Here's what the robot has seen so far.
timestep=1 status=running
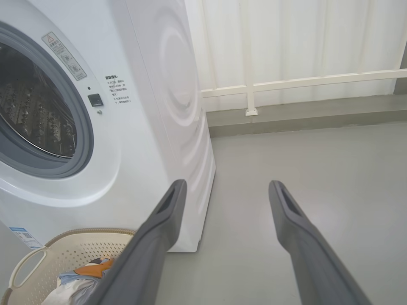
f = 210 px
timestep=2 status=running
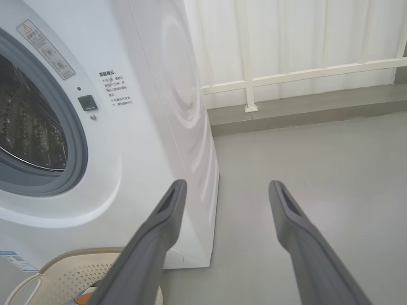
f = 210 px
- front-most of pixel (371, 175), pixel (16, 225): pixel (16, 225)
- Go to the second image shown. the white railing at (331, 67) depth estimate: 1.054 m
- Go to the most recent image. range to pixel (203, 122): 0.660 m
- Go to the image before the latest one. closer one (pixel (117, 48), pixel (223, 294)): pixel (117, 48)
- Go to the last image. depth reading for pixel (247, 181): 0.801 m
